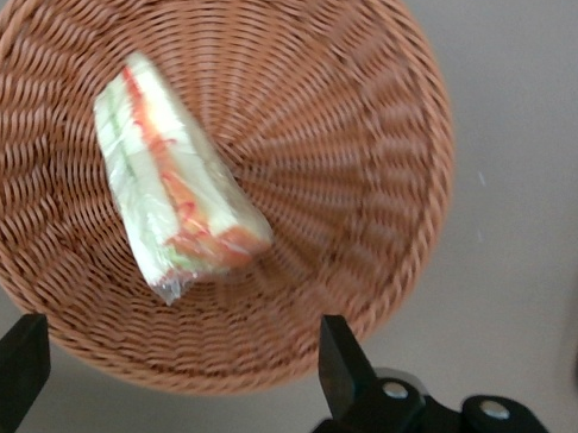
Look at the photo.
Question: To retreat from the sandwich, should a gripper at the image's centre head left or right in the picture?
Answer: Right

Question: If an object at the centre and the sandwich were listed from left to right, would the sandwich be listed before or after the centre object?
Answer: Before

